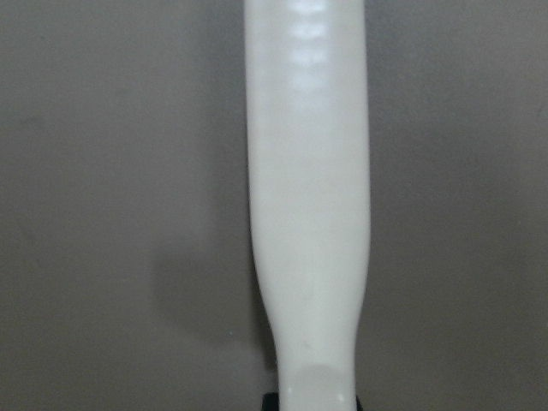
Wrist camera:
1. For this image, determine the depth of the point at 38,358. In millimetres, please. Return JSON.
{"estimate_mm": 196}
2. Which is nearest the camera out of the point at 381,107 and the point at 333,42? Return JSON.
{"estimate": "point at 333,42"}
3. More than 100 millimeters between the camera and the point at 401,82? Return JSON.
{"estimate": true}
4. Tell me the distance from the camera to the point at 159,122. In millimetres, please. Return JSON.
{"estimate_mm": 192}
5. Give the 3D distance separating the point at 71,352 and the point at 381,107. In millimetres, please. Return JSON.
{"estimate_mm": 192}
